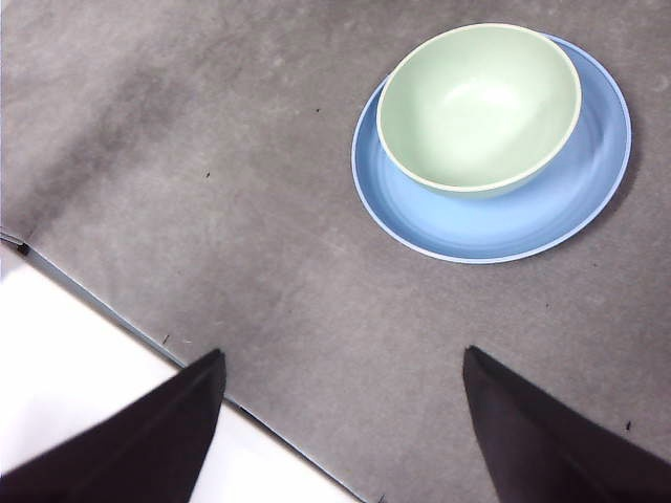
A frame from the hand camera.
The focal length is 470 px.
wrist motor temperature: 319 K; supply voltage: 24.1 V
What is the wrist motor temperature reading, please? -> It is 319 K.
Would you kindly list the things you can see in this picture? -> There is a pale green bowl, a blue plate, a grey surface, a white area at the lower left and two dark gripper fingers.
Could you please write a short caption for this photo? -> A robot's gripper reaches over a grey surface towards a pale green bowl on a blue plate.
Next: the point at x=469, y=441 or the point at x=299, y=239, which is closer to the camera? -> Depth-wise, of the point at x=469, y=441 and the point at x=299, y=239, the nearer is the point at x=469, y=441.
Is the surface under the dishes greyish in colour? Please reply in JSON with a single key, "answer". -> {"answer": "yes"}
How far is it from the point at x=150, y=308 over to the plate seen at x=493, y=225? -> In the real scene, the point at x=150, y=308 and the plate seen at x=493, y=225 are separated by 0.302 m, point to point.
